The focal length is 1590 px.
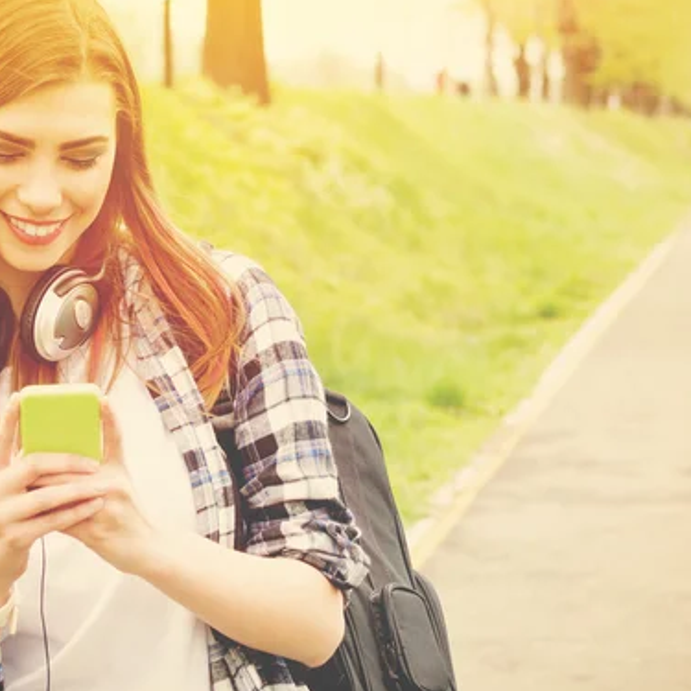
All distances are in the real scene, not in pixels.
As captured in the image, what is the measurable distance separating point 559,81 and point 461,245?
3294cm

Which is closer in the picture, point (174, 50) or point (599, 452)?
point (599, 452)

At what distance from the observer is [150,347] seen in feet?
6.39

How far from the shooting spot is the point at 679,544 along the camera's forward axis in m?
7.86

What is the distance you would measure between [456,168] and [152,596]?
24.6 metres

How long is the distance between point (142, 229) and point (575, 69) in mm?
48111

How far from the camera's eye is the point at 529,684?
592cm

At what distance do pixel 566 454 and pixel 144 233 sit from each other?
329 inches

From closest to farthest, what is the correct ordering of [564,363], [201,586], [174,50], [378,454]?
1. [201,586]
2. [378,454]
3. [564,363]
4. [174,50]

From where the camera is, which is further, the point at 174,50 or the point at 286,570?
the point at 174,50

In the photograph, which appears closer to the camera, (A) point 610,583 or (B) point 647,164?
(A) point 610,583

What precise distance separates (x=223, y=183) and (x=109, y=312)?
13529mm

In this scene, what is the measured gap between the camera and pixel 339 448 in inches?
86.3

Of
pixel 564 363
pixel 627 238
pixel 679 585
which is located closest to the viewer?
pixel 679 585

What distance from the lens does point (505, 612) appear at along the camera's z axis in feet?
22.4

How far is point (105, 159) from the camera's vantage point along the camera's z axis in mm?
1929

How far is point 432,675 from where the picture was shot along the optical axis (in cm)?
222

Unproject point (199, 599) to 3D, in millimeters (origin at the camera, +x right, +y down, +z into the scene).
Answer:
(-160, 280, 1737)

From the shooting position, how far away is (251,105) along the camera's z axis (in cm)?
1802

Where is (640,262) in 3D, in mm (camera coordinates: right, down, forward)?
(4395, -1235, 23773)

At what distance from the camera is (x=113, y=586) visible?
1831 millimetres

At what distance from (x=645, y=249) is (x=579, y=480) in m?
17.3

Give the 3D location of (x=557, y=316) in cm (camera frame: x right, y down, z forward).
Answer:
(230, -32, 1730)
